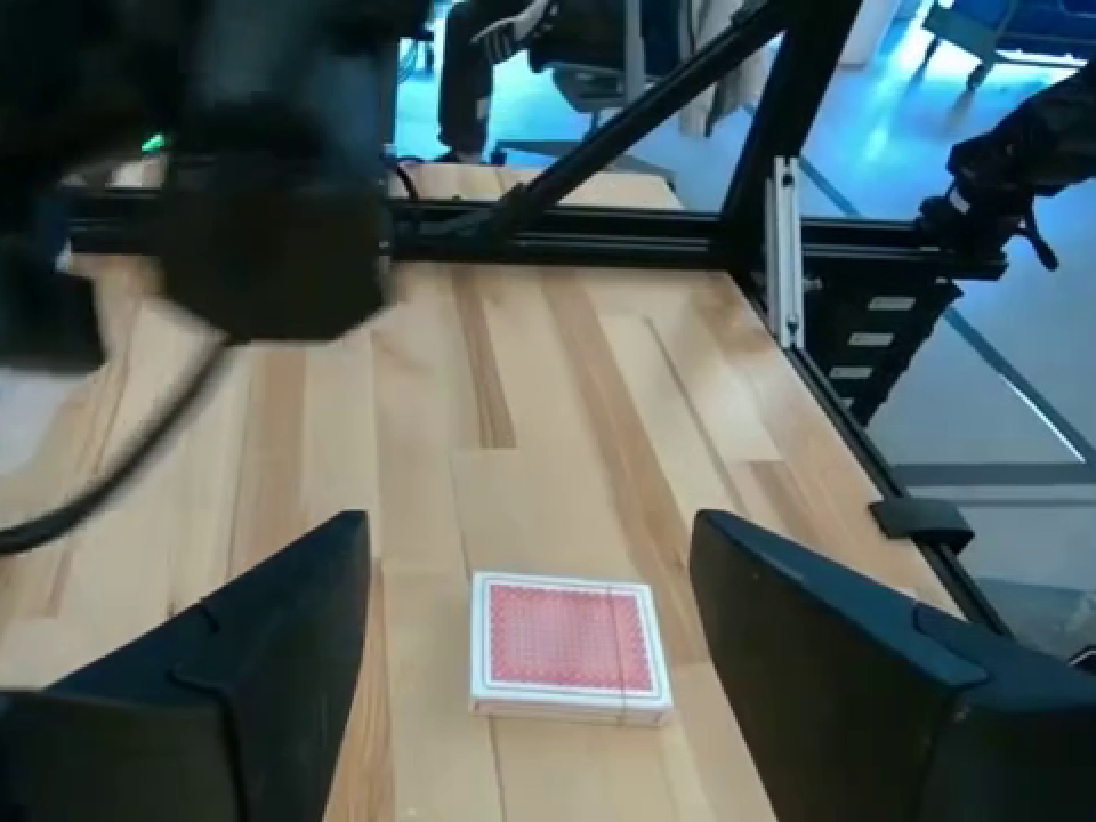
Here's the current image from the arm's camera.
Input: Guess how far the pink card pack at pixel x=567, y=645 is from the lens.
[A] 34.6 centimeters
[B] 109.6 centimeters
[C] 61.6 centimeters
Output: A
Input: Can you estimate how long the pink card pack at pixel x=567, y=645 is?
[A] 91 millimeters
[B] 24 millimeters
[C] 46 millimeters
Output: A
